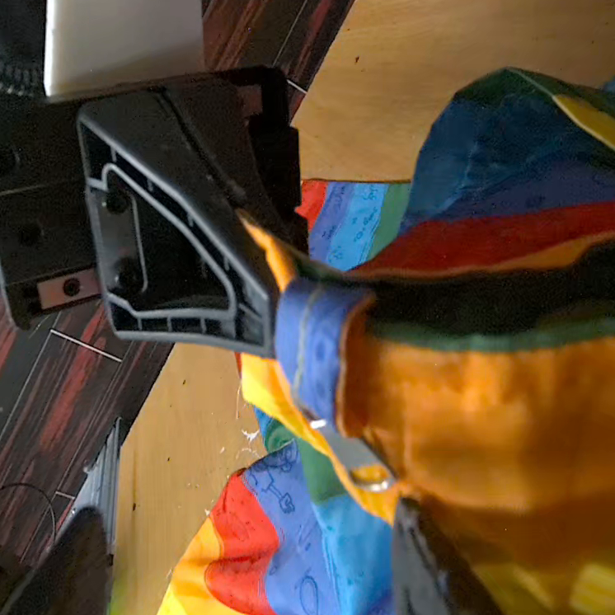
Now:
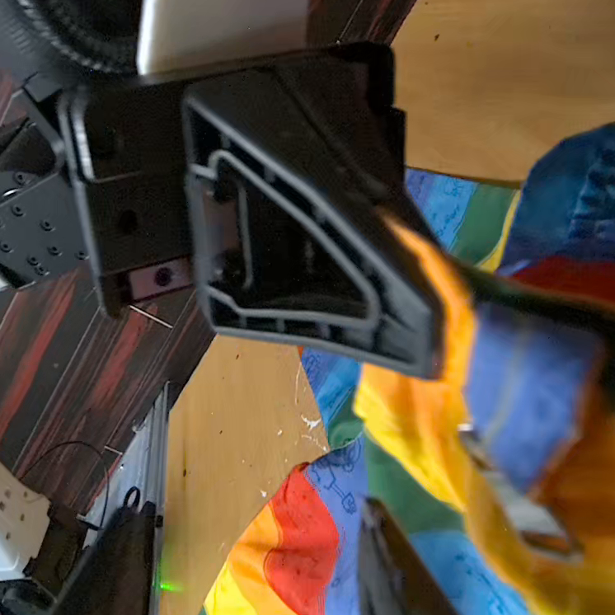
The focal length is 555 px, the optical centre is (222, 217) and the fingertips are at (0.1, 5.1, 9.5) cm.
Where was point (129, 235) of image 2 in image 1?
[32, 246]
